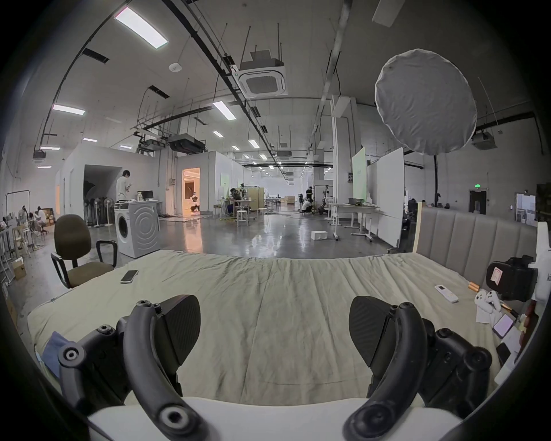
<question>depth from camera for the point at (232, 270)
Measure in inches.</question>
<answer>Around 32.3 inches.</answer>
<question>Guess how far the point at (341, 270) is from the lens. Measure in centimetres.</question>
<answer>Its depth is about 79.3 centimetres.</answer>
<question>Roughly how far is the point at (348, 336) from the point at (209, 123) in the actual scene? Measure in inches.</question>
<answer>roughly 327.5 inches</answer>
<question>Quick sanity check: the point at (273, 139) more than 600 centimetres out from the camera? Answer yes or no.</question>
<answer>Yes</answer>
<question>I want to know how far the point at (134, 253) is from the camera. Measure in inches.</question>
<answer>Somewhere near 68.7 inches.</answer>
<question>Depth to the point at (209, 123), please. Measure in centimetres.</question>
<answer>Roughly 628.6 centimetres.</answer>
